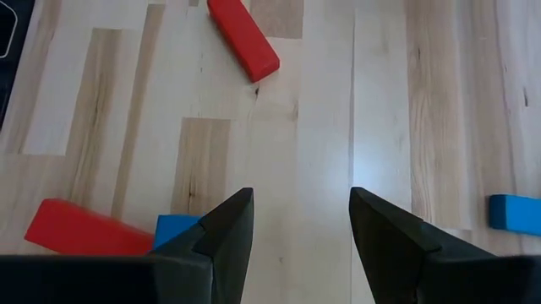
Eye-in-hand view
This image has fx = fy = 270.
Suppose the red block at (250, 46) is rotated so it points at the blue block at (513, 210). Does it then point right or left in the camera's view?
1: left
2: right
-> 2
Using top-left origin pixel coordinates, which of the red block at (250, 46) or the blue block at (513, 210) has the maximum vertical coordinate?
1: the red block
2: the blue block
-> 2
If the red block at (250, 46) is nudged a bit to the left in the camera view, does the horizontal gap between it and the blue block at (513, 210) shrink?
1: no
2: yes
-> 1
